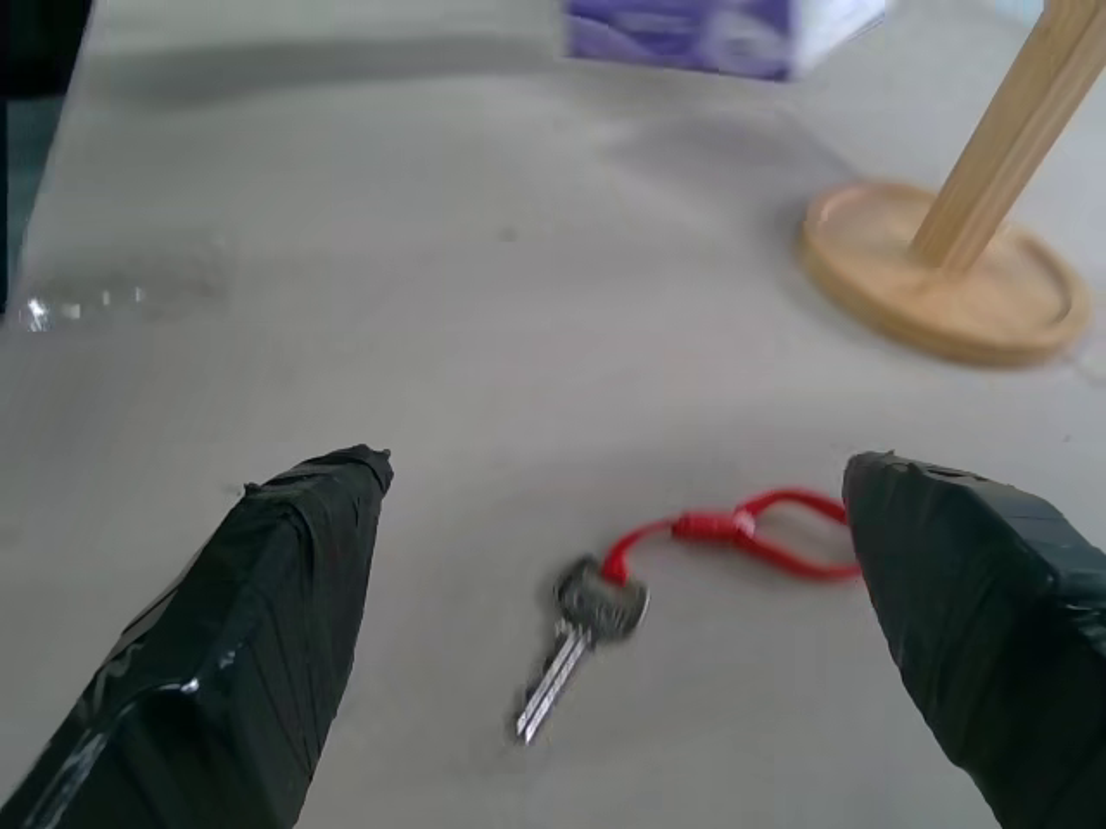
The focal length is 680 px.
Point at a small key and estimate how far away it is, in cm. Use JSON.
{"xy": [600, 612], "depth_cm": 17.7}
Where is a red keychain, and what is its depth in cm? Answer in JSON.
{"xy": [709, 527], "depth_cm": 19.5}
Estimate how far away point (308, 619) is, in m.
0.07
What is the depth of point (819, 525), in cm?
20.3
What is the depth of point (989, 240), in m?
0.29
